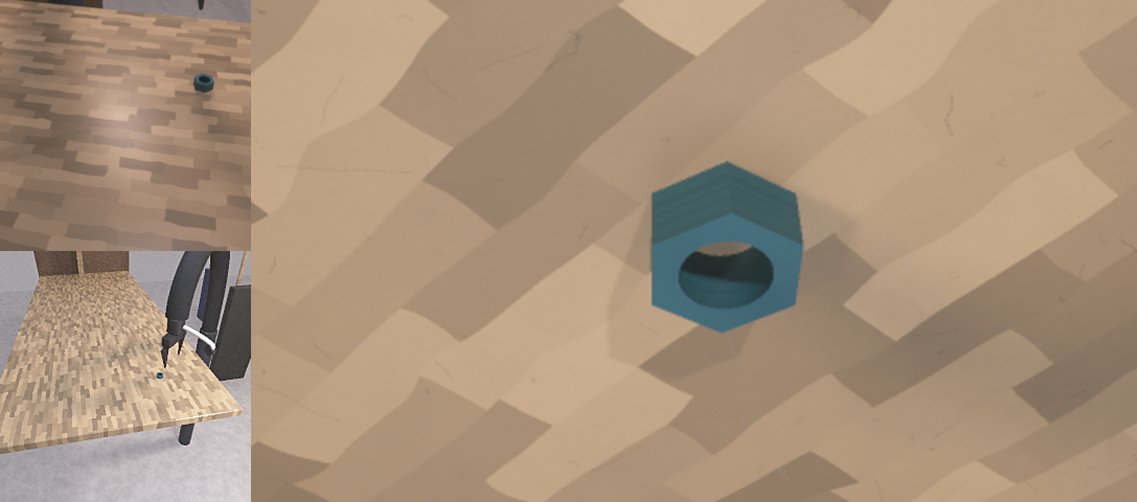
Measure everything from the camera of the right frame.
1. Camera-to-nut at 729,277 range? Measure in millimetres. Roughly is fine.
225 millimetres
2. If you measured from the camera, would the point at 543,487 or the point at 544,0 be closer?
the point at 544,0
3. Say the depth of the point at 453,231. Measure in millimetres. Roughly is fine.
222 millimetres
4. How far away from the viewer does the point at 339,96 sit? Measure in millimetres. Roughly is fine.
201 millimetres
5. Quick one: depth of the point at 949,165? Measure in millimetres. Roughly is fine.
216 millimetres
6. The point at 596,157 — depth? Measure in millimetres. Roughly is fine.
212 millimetres
